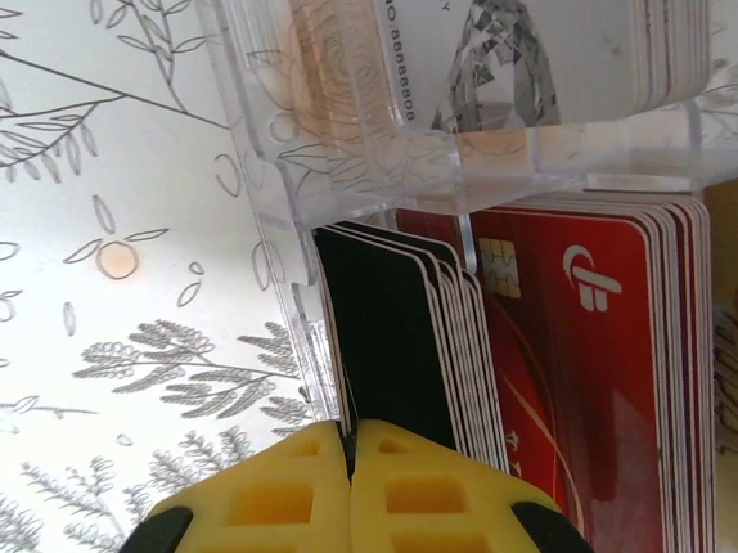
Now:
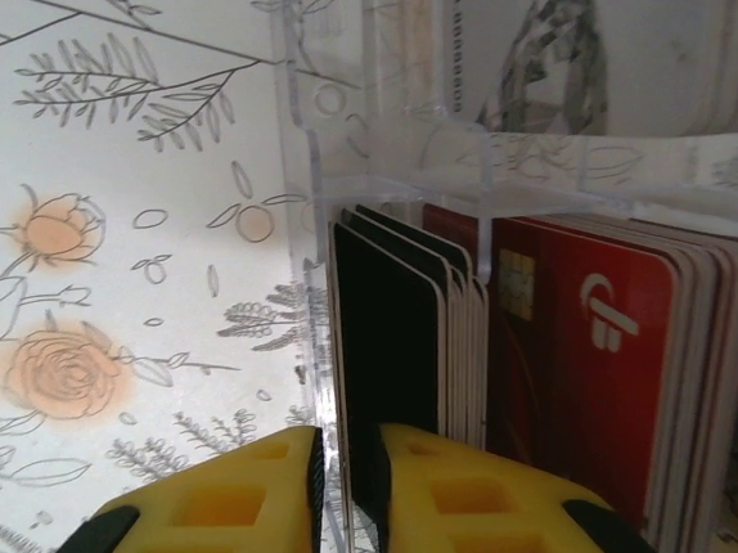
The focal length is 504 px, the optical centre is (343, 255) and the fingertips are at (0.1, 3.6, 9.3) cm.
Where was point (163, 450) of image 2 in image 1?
[5, 505]
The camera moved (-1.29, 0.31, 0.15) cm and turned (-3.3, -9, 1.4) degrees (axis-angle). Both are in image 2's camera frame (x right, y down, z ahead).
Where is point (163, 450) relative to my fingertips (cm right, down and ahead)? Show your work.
In image 1: (5, 505)
Lens distortion: small
With the camera's turn undone = (5, 505) rotated by (3.3, 9, -1.4) degrees = (121, 457)
Shift in x = 121 - 163 = -42 px
Pixels from centre = 121 - 343 = -222 px
Depth = (focal length · move right - pixels from centre · move ahead) / shift = (504 · (-1.29) - (-222) · 0.15) / (-42) = (-650.16 - (-33.3)) / (-42) = -616.86 / (-42) = 14.7 cm
Right of the camera = (x - centre x) · depth / focal length = (163 - 343) · 14.7 / 504 = -5.2 cm
Down from the camera = (y - centre y) · depth / focal length = (450 - 255) · 14.7 / 504 = 5.7 cm
From the fingertips = (right, down, depth) - fingertips = (-5.2, 5.7, 14.7) - (0.1, 3.6, 9.3) = (-5.3, 2.1, 5.4) cm
Between the fingers? no
